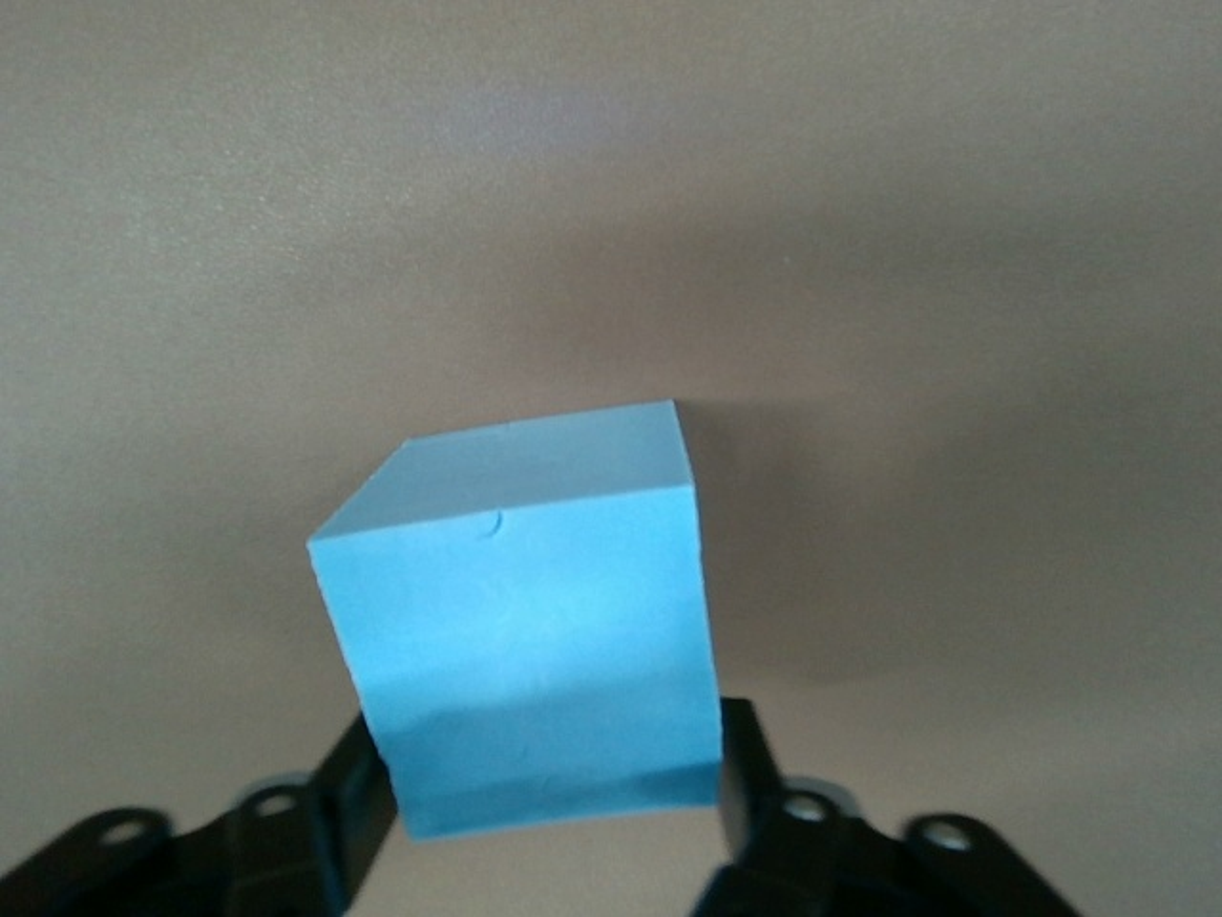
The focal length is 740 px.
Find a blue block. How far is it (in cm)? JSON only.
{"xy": [510, 581], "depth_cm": 11.9}
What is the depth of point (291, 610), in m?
0.186
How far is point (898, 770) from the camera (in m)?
0.201
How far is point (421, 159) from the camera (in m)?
0.153
